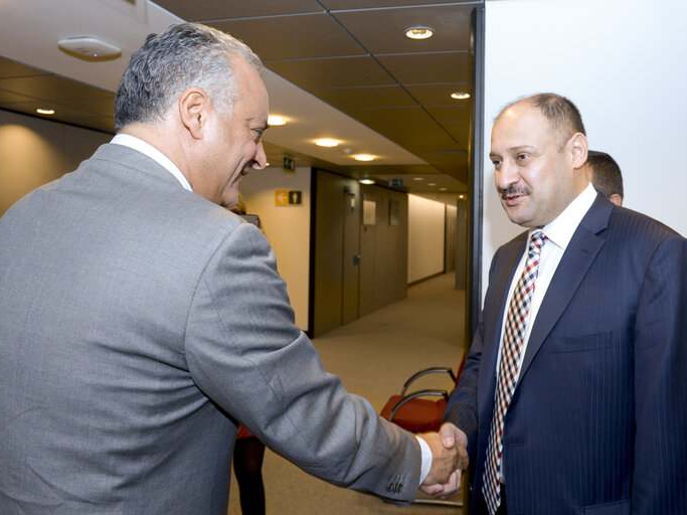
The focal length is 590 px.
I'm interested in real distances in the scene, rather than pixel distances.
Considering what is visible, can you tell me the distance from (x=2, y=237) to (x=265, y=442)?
64cm

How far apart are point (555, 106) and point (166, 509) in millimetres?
1415

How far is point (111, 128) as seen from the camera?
675cm

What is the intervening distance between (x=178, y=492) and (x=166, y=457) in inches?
3.2

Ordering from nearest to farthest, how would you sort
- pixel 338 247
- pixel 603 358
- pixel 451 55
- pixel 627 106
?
pixel 603 358 < pixel 627 106 < pixel 451 55 < pixel 338 247

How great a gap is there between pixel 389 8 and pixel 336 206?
7.78m

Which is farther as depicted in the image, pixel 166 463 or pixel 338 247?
pixel 338 247

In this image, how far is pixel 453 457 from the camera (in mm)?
1733

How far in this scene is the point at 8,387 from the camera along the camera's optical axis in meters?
1.03

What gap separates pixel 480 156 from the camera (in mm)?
2666

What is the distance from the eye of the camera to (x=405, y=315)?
12.0 metres

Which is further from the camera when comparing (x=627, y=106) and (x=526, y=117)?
(x=627, y=106)

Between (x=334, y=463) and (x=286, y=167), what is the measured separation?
298 inches

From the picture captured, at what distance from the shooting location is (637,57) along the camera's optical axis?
244 cm

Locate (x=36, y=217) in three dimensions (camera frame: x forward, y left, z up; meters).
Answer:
(1.08, 0.57, 0.07)

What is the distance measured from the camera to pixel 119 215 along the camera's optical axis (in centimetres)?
103

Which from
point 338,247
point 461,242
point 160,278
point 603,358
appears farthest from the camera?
point 461,242

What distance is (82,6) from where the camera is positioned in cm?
284

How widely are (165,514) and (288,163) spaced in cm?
769

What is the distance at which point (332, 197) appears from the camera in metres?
10.3

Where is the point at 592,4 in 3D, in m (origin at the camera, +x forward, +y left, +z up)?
(2.45, -1.03, 1.05)

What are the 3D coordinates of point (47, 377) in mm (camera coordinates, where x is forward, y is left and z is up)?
(991, 505, -205)

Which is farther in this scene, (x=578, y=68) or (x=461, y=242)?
(x=461, y=242)
